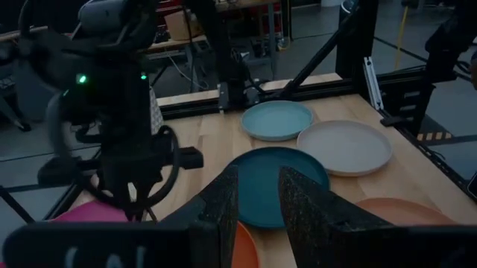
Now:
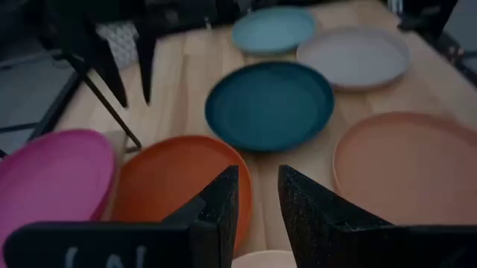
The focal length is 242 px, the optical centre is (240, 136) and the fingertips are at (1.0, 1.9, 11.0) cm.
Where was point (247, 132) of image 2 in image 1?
[254, 210]
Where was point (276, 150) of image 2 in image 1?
[281, 227]
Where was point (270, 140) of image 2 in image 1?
[275, 218]
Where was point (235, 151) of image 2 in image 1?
[245, 228]
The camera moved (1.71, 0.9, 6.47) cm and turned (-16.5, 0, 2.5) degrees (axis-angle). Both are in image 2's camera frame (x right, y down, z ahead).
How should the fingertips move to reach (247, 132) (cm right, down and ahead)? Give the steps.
Match in image 1: (254, 210)
Lens distortion: small
Without the rotation = (254, 210) rotated by (16.5, 0, -2.5) degrees = (255, 138)
Parallax in x = 255 - 247 = 8 px, too small to triangulate
Estimated depth ≈ 36.4 cm
Right of the camera = (x - centre x) × depth / focal length = (247 - 240) × 36.4 / 242 = 1.1 cm
Down from the camera = (y - centre y) × depth / focal length = (132 - 136) × 36.4 / 242 = -0.6 cm
From the fingertips = (right, down, depth) - fingertips = (1.1, -0.6, 36.4) - (1.0, 1.9, 11.0) = (0.1, -2.5, 25.4) cm
Would closing now pinch that exact spot? no
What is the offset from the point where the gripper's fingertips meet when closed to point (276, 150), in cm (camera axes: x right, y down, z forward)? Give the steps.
Match in image 1: (281, 227)
Lens distortion: small
Without the rotation = (281, 227) rotated by (16.5, 0, -2.5) degrees = (281, 152)
Parallax in x = 281 - 276 = 5 px, too small to triangulate
Estimated depth ≈ 32.0 cm
Right of the camera = (x - centre x) × depth / focal length = (276 - 240) × 32.0 / 242 = 4.8 cm
Down from the camera = (y - centre y) × depth / focal length = (150 - 136) × 32.0 / 242 = 1.9 cm
From the fingertips = (right, down, depth) - fingertips = (4.8, 1.9, 32.0) - (1.0, 1.9, 11.0) = (3.8, 0.0, 21.0) cm
Would closing now pinch that exact spot? no
